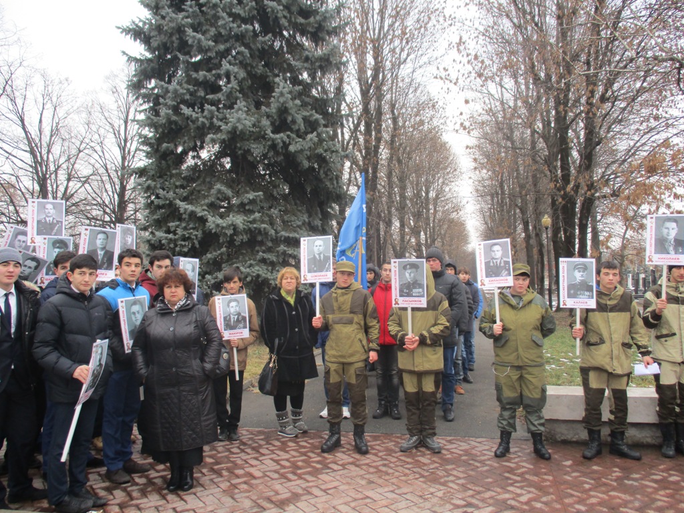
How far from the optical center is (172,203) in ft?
40.4

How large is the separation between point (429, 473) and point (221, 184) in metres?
9.05

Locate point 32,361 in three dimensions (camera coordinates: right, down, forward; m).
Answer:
(-2.65, 0.90, 4.23)

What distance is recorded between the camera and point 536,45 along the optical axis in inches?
620

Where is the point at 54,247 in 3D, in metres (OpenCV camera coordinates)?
(-3.63, -0.11, 6.23)

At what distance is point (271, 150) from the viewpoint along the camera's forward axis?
40.4 feet

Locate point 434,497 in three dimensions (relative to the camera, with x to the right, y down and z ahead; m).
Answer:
(0.81, 2.12, 4.34)

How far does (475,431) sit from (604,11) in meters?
11.7

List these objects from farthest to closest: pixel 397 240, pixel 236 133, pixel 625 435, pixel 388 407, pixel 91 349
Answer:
pixel 397 240, pixel 236 133, pixel 388 407, pixel 625 435, pixel 91 349

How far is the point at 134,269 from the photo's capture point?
5121 mm

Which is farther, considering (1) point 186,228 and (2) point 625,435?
(1) point 186,228

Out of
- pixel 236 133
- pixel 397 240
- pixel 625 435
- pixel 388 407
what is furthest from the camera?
pixel 397 240

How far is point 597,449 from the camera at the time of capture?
5234 mm

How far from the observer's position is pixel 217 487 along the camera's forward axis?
15.1 feet

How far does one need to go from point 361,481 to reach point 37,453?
143 inches

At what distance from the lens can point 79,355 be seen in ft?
13.6

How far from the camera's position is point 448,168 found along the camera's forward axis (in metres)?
36.3

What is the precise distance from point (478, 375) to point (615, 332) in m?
4.51

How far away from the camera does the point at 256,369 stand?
33.4 ft

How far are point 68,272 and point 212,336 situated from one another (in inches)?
53.3

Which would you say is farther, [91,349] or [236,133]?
[236,133]

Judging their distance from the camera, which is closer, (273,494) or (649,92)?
(273,494)

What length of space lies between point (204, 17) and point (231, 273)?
8857 mm
